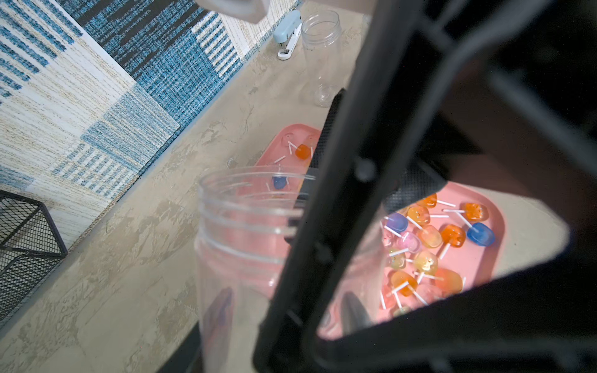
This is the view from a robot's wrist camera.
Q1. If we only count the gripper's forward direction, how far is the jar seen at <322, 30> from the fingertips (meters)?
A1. 0.281 m

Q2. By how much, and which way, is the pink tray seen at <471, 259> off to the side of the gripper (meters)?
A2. 0.193 m right

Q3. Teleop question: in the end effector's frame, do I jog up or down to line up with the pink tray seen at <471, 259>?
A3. down

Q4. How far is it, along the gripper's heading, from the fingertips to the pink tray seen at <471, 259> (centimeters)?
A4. 9.9 cm

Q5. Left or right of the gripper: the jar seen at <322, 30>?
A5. right

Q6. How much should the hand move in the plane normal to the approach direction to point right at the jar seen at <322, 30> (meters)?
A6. 0.047 m right, then 0.131 m up

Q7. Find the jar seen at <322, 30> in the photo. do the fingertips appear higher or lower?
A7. lower

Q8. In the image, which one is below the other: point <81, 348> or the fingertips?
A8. point <81, 348>

